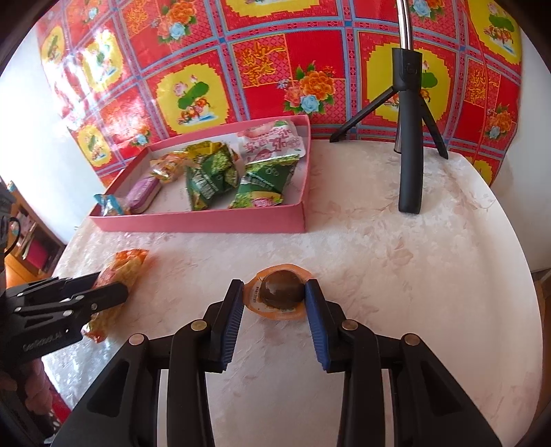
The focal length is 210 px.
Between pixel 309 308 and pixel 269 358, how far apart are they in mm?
44

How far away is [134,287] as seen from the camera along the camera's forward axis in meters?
0.16

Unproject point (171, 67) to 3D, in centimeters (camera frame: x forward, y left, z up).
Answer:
(19.9, 14.3, 22.4)

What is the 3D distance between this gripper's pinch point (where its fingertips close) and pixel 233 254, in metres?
0.05

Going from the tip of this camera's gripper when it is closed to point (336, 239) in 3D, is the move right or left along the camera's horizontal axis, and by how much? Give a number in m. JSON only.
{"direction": "right", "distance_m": 0.045}

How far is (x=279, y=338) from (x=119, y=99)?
41.3 centimetres

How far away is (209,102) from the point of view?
0.800 feet

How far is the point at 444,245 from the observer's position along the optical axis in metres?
0.13

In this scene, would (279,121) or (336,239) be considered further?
(279,121)

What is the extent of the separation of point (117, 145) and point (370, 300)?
477 millimetres

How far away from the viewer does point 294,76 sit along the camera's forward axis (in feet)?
0.67

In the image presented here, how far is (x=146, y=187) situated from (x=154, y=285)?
13.6 centimetres

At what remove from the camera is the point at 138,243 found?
19.4cm

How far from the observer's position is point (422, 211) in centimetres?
15.8

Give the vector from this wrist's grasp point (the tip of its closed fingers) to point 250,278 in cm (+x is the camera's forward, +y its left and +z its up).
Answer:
(1.9, 1.9, 0.2)

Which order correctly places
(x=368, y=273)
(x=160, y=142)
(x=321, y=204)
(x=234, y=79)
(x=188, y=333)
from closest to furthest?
(x=188, y=333) → (x=368, y=273) → (x=321, y=204) → (x=234, y=79) → (x=160, y=142)

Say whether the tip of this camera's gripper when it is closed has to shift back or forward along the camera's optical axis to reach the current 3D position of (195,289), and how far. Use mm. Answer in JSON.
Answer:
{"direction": "forward", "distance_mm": 20}

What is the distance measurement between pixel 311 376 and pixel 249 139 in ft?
0.76

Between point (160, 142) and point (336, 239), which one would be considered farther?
point (160, 142)

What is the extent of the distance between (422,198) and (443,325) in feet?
0.40

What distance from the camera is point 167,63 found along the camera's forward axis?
0.19m

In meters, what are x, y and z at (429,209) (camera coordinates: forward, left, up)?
(0.157, -0.142, 0.019)

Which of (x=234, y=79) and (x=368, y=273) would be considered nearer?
(x=368, y=273)

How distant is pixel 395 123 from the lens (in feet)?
0.72

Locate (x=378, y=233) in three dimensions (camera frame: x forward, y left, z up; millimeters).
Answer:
(153, -81, -2)

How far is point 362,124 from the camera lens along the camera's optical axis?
0.23m

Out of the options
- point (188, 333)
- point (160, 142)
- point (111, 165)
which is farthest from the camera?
point (111, 165)
